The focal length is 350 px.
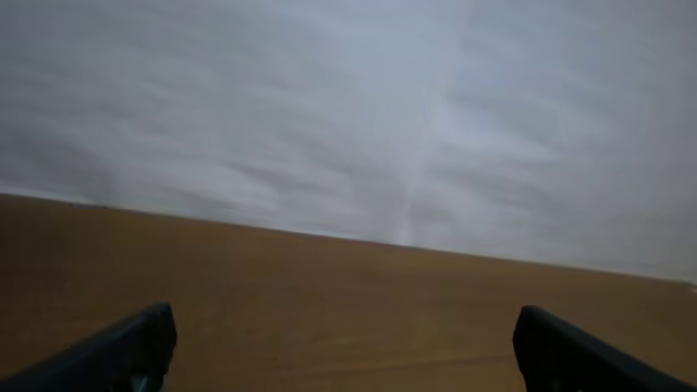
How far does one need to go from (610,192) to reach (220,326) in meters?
0.791

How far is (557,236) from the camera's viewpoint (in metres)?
0.757

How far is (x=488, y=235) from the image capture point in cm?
73.3

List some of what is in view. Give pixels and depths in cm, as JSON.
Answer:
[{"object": "pale wall", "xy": [349, 109], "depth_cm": 60.2}]

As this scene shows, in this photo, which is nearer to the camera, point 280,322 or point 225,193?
point 280,322

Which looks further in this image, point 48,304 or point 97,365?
point 48,304

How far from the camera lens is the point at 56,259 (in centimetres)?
46.1

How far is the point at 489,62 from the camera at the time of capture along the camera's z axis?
601mm

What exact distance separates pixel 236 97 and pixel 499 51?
0.447 metres

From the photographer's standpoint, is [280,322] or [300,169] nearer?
[280,322]

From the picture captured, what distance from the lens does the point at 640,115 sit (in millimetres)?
674

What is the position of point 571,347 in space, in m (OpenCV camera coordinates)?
(0.048, 0.032, 0.073)

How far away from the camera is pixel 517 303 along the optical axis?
0.600 meters

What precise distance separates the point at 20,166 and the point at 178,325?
42.3 cm

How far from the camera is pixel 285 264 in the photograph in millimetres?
566

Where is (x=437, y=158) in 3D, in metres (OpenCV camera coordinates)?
(0.179, -0.071, 0.655)

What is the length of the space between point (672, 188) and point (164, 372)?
100.3 cm

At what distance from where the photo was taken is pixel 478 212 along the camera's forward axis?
71.0cm
